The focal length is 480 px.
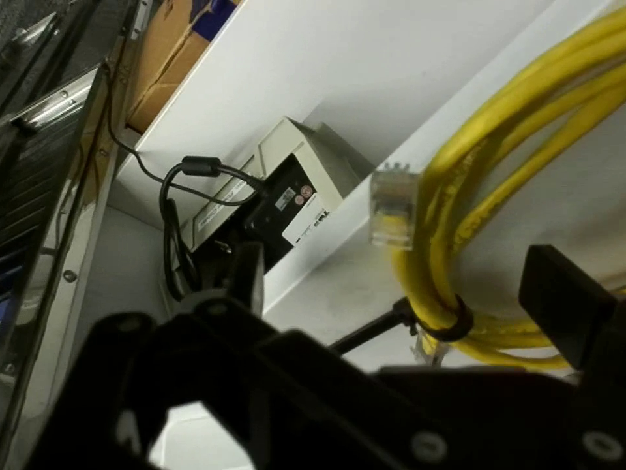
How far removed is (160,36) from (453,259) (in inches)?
24.30

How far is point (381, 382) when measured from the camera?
0.272 ft

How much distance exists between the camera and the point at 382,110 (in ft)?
1.668

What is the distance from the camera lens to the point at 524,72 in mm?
135

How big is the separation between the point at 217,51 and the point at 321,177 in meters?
0.167

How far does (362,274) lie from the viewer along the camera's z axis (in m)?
0.186

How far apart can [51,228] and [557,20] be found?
380 millimetres

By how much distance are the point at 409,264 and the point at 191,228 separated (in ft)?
1.212

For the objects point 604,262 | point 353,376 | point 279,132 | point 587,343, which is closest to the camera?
point 353,376

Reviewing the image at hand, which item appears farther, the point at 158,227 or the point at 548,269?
the point at 158,227

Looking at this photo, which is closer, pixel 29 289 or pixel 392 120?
pixel 29 289

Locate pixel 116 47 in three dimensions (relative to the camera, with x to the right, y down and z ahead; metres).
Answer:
(-0.289, -0.276, 0.702)

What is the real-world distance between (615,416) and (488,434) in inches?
0.74

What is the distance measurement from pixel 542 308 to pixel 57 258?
1.156 ft

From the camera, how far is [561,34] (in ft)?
0.475

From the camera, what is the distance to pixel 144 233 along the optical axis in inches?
21.52

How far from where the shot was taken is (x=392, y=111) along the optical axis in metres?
0.511

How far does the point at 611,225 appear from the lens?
188 millimetres

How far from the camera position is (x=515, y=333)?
191 mm

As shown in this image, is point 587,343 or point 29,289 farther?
point 29,289

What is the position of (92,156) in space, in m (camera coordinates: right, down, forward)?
(-0.229, -0.081, 0.493)

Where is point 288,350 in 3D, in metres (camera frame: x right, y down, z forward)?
(-0.005, 0.022, 0.091)

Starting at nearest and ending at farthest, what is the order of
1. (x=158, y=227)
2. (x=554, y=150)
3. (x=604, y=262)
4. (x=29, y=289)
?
(x=554, y=150) < (x=604, y=262) < (x=29, y=289) < (x=158, y=227)
